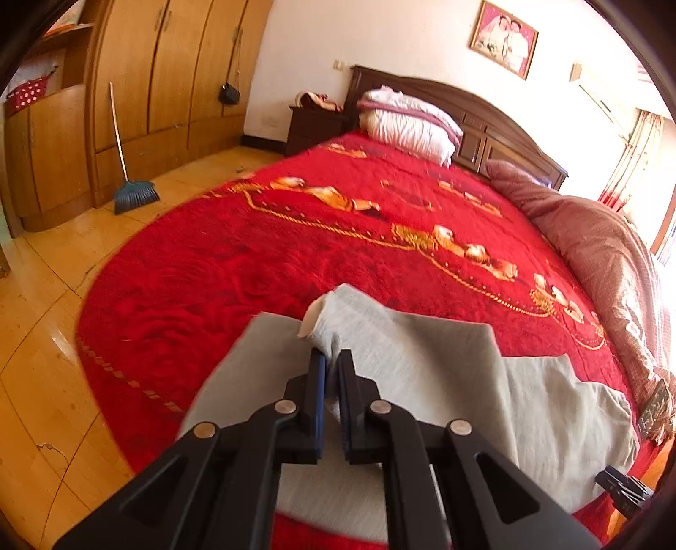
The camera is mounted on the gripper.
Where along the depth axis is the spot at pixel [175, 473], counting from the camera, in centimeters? 4.6 centimeters
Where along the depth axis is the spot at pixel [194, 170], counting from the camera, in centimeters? 151.1 centimeters
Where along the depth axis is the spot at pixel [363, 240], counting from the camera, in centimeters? 33.3 centimeters
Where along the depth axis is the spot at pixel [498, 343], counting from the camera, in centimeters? 24.1 centimeters
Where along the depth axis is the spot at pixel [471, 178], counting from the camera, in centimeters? 133.8 centimeters
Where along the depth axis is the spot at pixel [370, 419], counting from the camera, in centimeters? 7.0 centimeters
